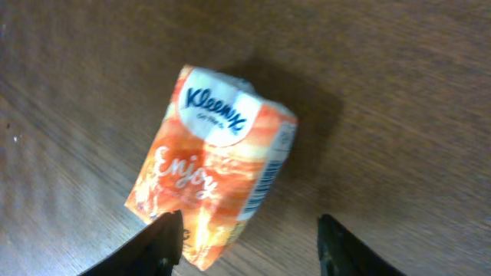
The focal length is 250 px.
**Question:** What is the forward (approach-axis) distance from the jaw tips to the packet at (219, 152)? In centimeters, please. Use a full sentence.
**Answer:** The packet at (219, 152) lies ahead of the gripper tips, along the gripper axis, by 1.7 centimeters.

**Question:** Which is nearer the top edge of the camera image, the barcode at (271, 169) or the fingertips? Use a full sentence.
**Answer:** The barcode at (271, 169) is nearer the top of the camera image than the fingertips.

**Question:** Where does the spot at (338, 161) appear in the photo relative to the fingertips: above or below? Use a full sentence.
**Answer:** In the photo, the spot at (338, 161) is above the fingertips.

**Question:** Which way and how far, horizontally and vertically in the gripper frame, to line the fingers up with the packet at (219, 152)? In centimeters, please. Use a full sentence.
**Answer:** To center the packet at (219, 152) on the tool axis, the gripper moves 1.0 centimeters to the left and 2.4 centimeters up.

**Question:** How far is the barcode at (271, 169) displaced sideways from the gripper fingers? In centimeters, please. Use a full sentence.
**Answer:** To be in line with the barcode at (271, 169), the fingertips should slide 1.2 centimeters to the right.

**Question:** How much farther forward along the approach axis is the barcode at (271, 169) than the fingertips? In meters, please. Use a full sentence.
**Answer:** The approach-axis offset between the TCP and the barcode at (271, 169) is 0.014 meters.

